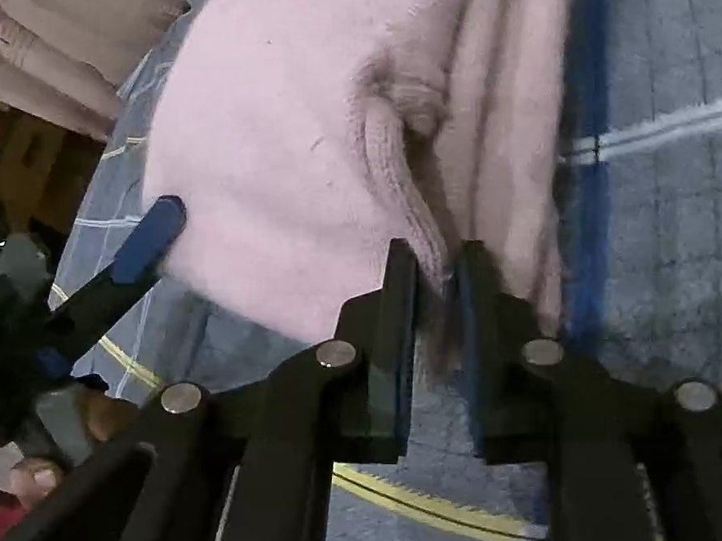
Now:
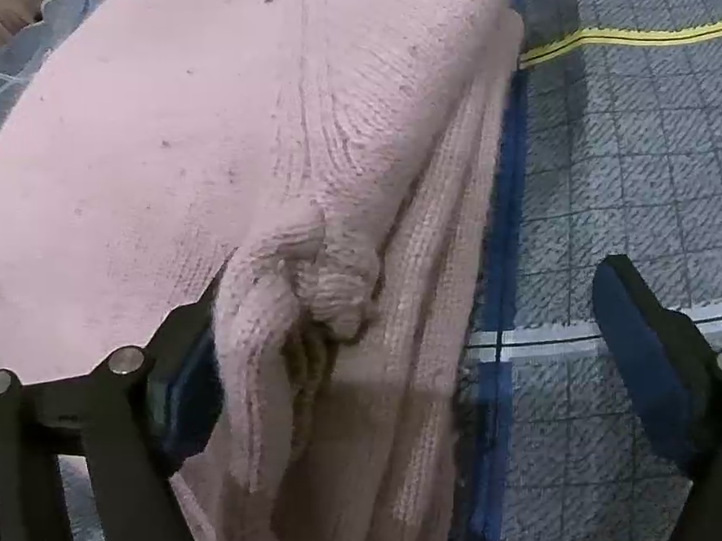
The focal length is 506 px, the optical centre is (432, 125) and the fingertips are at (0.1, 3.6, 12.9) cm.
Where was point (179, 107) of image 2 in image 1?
[299, 23]
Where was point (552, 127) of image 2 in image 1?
out of view
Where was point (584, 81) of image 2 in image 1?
out of view
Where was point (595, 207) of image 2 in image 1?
[668, 18]
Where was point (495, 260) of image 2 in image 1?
[587, 79]
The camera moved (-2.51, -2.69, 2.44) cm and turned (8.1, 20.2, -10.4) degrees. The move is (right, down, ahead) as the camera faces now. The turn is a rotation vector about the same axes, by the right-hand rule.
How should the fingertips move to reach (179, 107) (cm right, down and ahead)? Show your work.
Match in image 1: (299, 23)
Lens distortion: too large to triangulate
Depth by eye ≈ 15.4 cm
Right of the camera ≈ -8.5 cm
Down from the camera ≈ -0.6 cm
From the fingertips = (right, down, depth) - fingertips = (-8.5, -0.6, 15.4) - (0.1, 3.6, 12.9) = (-8.6, -4.2, 2.5) cm
Would the fingertips close on that exact spot? no
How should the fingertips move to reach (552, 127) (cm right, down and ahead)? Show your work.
Match in image 1: out of view, so can't triangulate
Depth by eye ≈ 16.8 cm
Right of the camera = (x - centre x) * depth / focal length = (552 - 432) * 16.8 / 506 = 4.0 cm
Down from the camera = (y - centre y) * depth / focal length = (127 - 125) * 16.8 / 506 = 0.1 cm
From the fingertips = (right, down, depth) - fingertips = (4.0, 0.1, 16.8) - (0.1, 3.6, 12.9) = (3.9, -3.5, 3.9) cm
Would the fingertips close on that exact spot? no
